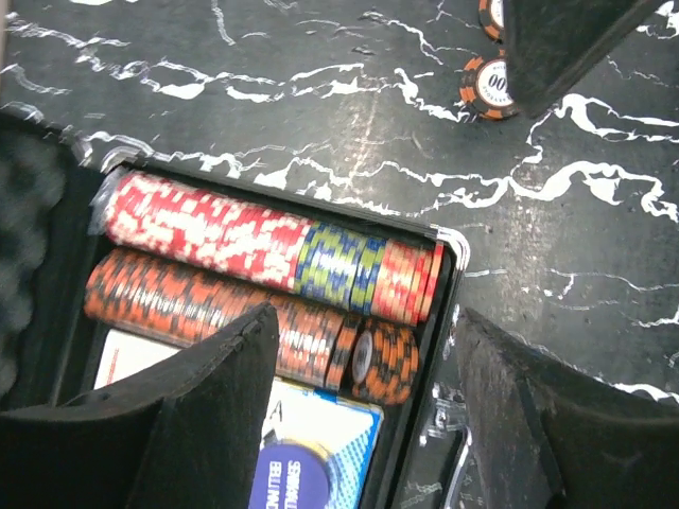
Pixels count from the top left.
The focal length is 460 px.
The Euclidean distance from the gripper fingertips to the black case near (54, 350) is 0.199 meters.
